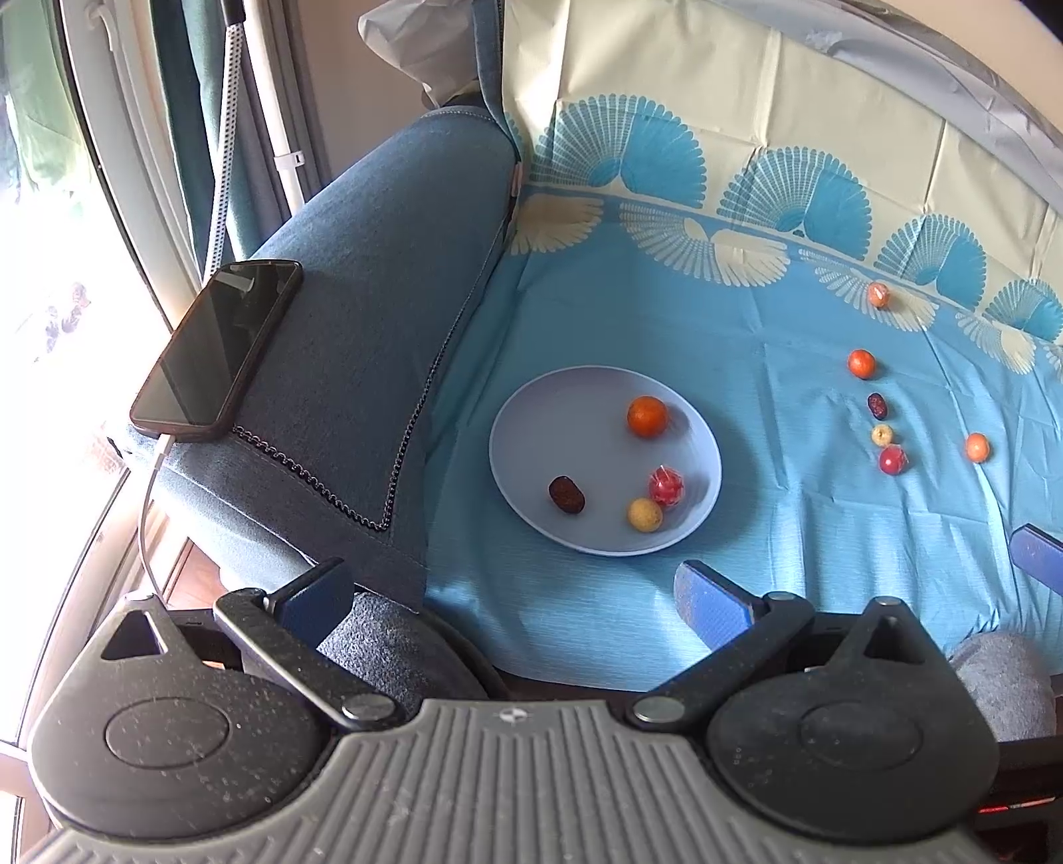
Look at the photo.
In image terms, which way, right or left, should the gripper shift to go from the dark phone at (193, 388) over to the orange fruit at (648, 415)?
Right
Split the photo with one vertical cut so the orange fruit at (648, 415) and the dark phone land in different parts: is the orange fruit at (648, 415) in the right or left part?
Right
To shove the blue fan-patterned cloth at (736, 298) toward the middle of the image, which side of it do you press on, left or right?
Right
